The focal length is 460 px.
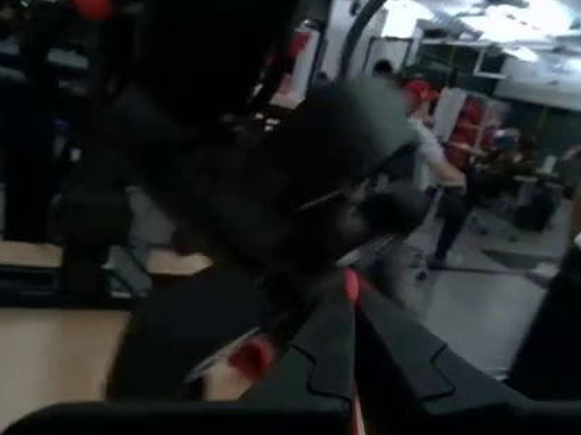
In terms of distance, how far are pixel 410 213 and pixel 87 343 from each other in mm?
416

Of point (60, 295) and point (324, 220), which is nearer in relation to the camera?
point (324, 220)

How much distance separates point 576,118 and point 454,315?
3.305 m

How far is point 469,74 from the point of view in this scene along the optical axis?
5176 millimetres

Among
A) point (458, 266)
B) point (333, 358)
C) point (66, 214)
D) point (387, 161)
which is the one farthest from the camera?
point (458, 266)

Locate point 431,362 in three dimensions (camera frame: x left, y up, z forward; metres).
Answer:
(-0.021, -0.021, 0.065)

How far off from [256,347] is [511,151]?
5.015m

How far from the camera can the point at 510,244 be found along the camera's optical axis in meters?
4.419

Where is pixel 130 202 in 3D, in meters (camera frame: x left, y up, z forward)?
(0.185, 0.018, 0.538)

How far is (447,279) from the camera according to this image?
3.283 m

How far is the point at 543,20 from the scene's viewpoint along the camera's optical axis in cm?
478.3

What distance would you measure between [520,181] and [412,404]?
17.058ft

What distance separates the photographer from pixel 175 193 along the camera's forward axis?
20.0cm

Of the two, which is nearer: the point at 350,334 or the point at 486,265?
the point at 350,334

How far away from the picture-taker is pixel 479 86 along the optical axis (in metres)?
5.170

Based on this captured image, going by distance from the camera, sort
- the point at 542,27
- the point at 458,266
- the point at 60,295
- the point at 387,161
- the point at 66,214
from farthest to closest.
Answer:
1. the point at 542,27
2. the point at 458,266
3. the point at 60,295
4. the point at 66,214
5. the point at 387,161

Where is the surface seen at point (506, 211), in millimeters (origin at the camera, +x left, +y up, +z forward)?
(-2320, 59, 4786)

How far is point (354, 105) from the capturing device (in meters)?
0.163

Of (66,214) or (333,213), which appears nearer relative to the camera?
(333,213)

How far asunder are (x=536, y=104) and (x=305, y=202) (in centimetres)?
561.4

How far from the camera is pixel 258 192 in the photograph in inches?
7.46

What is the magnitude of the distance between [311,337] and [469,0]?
226.21 inches

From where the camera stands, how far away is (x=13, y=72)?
838 millimetres
